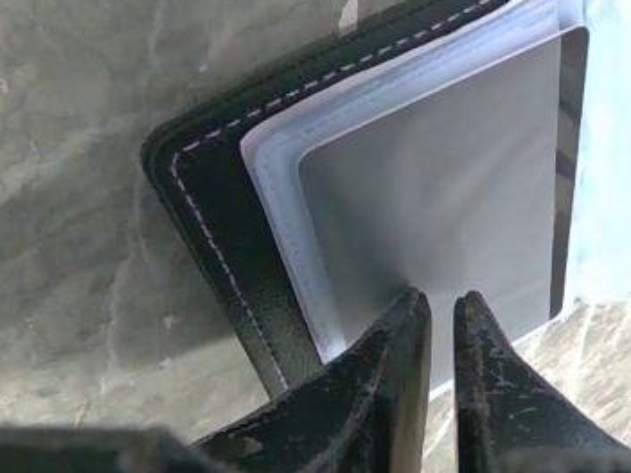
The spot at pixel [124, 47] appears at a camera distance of 10 centimeters.
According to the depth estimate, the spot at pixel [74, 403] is 14 centimeters from the camera.
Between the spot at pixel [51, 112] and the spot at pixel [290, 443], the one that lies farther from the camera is the spot at pixel [51, 112].
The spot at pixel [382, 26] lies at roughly 11 centimeters from the camera.
